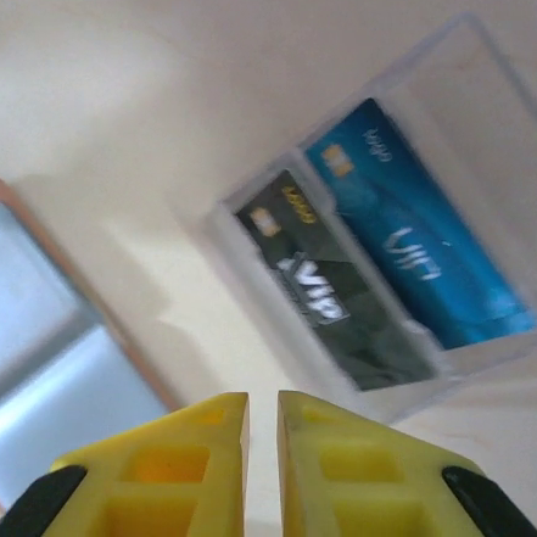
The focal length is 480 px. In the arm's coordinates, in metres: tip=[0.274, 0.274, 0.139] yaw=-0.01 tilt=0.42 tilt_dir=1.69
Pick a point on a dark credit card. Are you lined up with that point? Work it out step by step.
Dark credit card: at (326, 287)
Spot straight below the gripper: (277, 305)
Gap right in the picture ≈ 0.020 m
Gap up in the picture ≈ 0.012 m
Picture right, in the arm's axes = (cos(yaw), sin(yaw)) = (cos(-0.01), sin(-0.01)) = (1.000, -0.010)
Picture up, in the arm's axes = (-sin(yaw), cos(yaw)) = (0.010, 1.000)
Move = gap right × picture right + gap up × picture up = 0.020 × (1.000, -0.010) + 0.012 × (0.010, 1.000) = (0.020, 0.012) m
Goal = tip + move = (0.274, 0.274) + (0.020, 0.012) = (0.294, 0.286) m
Length of the move = √(0.020² + 0.012²) = 0.023 m
Lined up (within 0.02 m)? 0.023 ≥ 0.02, so no
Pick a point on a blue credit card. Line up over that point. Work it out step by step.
Blue credit card: at (418, 239)
Spot straight below the gripper: (277, 305)
Gap right in the picture ≈ 0.050 m
Gap up in the picture ≈ 0.031 m
Picture right, in the arm's axes = (cos(yaw), sin(yaw)) = (cos(-0.01), sin(-0.01)) = (1.000, -0.010)
Picture up, in the arm's axes = (-sin(yaw), cos(yaw)) = (0.010, 1.000)
Move = gap right × picture right + gap up × picture up = 0.050 × (1.000, -0.010) + 0.031 × (0.010, 1.000) = (0.050, 0.030) m
Goal = tip + move = (0.274, 0.274) + (0.050, 0.030) = (0.324, 0.304) m
Length of the move = √(0.050² + 0.030²) = 0.058 m
Already lined up (within 0.02 m)? 0.058 ≥ 0.02, so no
